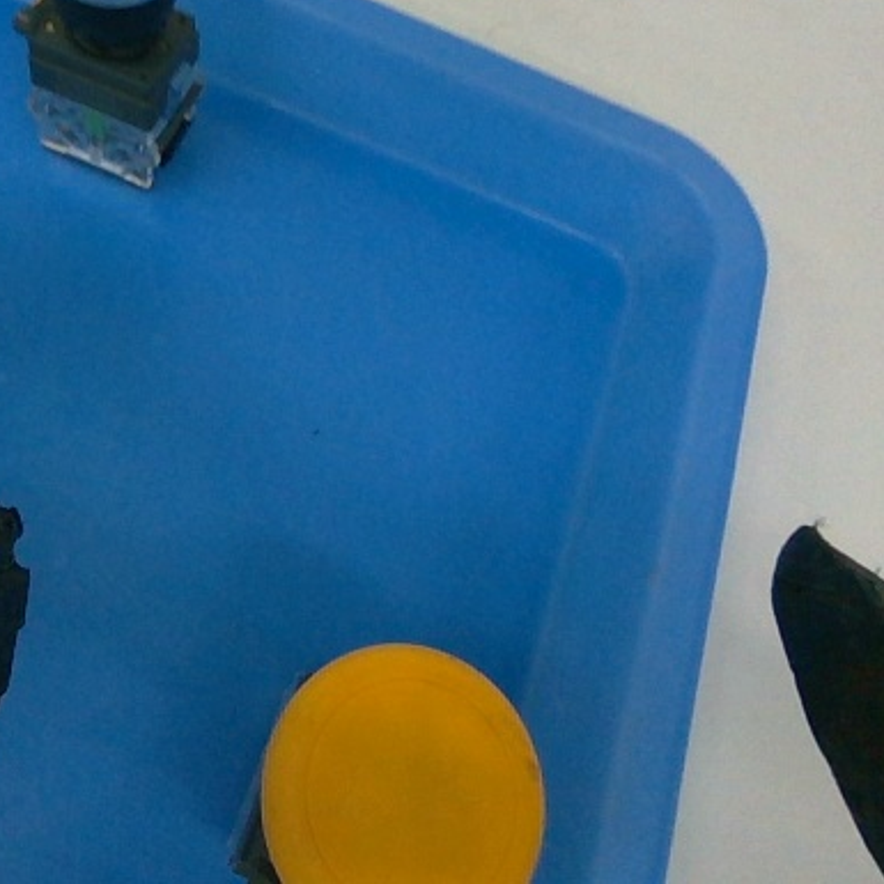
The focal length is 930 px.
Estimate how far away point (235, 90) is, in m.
0.261
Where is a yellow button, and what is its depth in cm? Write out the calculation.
Pixel: (402, 763)
Endpoints: (262, 763), (540, 763)
Apparent span = 540 - 262 = 278 px
Physical span ≈ 3.7 cm
Distance from the camera = focal length · physical span / apparent span = 930 · 3.7 / 278 = 12.4 cm
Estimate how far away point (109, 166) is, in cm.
23.7
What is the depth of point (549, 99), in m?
0.244
